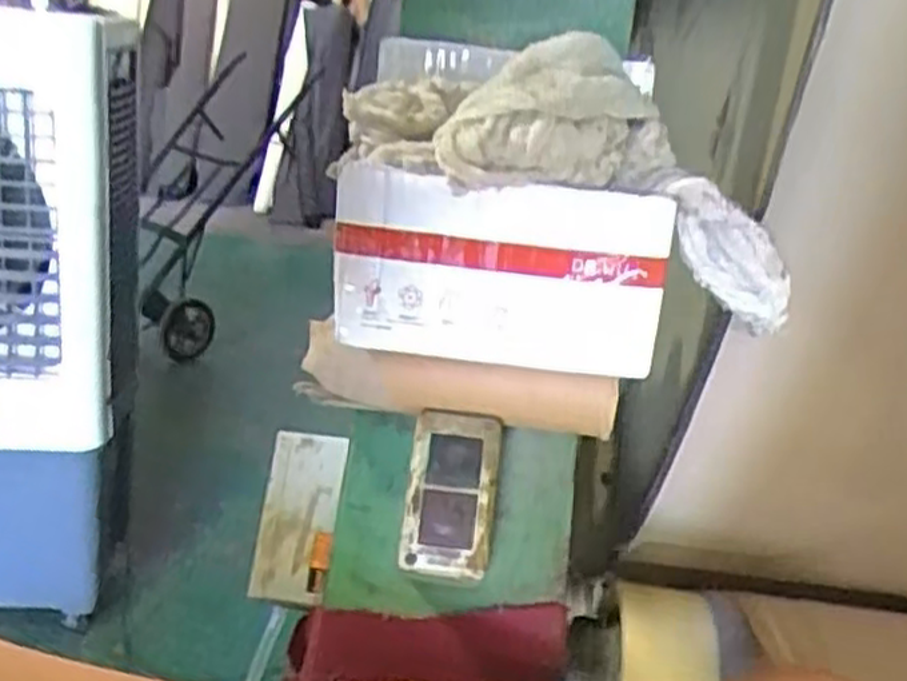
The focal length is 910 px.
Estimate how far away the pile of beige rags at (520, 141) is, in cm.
41.1
